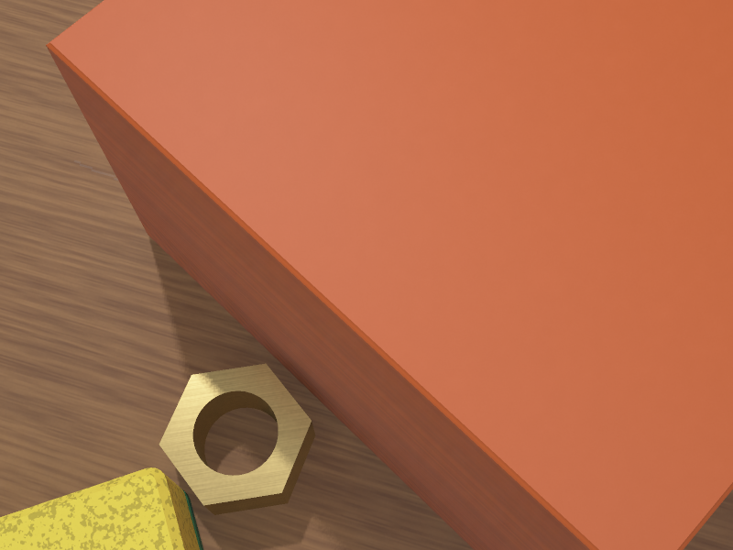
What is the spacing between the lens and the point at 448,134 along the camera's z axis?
17.5 centimetres

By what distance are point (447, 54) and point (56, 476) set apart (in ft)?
0.48

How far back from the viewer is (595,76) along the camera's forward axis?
0.18 m

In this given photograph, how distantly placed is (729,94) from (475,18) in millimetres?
50

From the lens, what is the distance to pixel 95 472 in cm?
24.4

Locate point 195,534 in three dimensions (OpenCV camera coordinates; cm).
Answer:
(-4.1, 6.3, 23.0)

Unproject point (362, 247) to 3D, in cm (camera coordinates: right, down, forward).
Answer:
(-0.1, -0.5, 16.7)

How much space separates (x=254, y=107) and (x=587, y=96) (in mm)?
62

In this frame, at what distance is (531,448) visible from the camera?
6.05 inches

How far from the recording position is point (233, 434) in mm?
247

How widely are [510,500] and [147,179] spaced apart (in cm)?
10.2

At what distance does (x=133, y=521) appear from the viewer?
0.21 metres

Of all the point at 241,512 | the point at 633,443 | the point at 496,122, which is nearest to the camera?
the point at 633,443

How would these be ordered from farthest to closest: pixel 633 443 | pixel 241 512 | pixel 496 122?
pixel 241 512
pixel 496 122
pixel 633 443

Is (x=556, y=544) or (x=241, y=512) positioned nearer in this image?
(x=556, y=544)

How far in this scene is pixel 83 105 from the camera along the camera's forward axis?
0.20 meters

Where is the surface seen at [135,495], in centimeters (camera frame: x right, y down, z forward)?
(-5.1, 4.8, 20.9)

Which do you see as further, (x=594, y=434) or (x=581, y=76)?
(x=581, y=76)

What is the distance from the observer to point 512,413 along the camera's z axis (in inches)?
6.14

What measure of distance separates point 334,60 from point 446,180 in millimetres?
33

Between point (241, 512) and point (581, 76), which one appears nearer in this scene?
point (581, 76)

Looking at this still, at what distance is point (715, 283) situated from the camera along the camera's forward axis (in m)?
0.16

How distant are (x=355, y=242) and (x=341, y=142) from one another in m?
0.02
